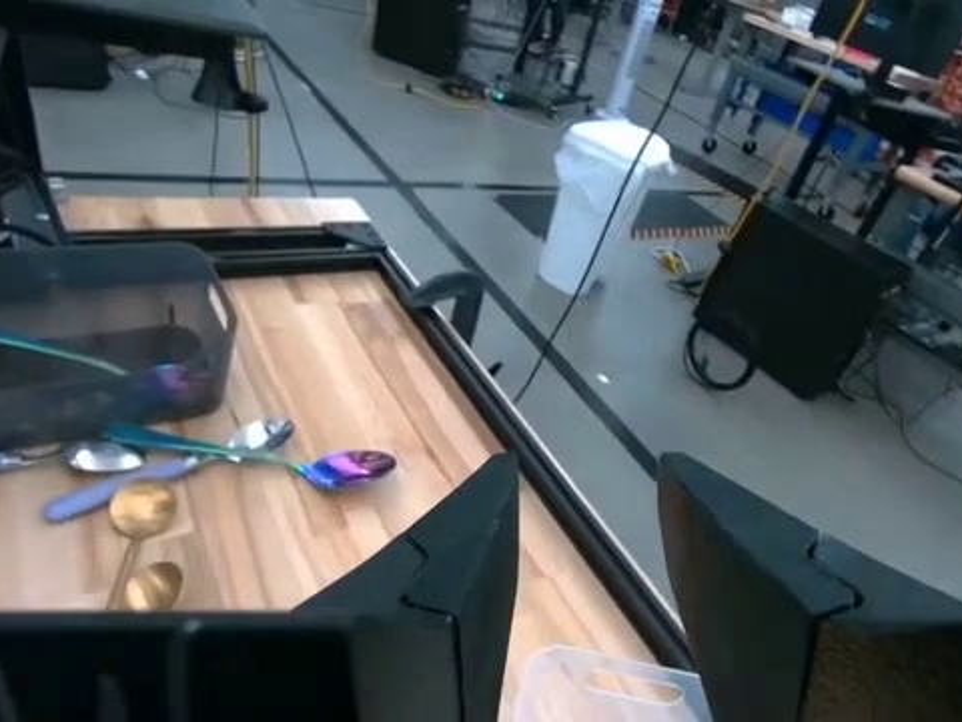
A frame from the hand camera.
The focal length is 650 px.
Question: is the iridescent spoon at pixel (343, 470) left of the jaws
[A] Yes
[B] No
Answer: [A] Yes

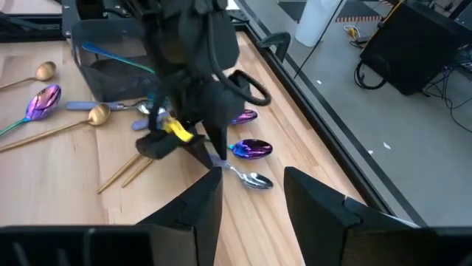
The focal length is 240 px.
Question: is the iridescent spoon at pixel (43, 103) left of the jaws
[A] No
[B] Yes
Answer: [B] Yes

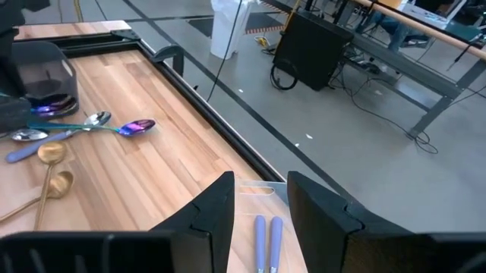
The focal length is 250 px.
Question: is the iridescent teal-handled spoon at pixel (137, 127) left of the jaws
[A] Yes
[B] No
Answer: [A] Yes

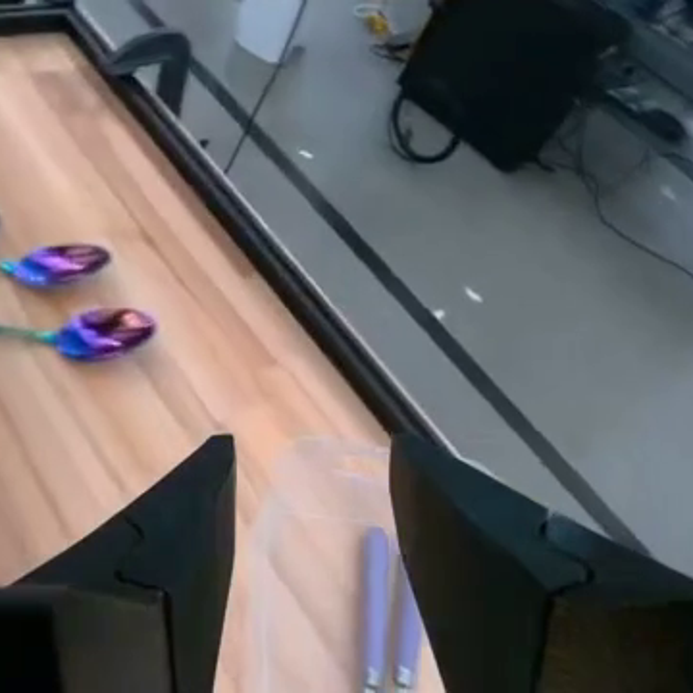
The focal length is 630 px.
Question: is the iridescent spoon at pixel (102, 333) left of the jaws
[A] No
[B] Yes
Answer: [B] Yes

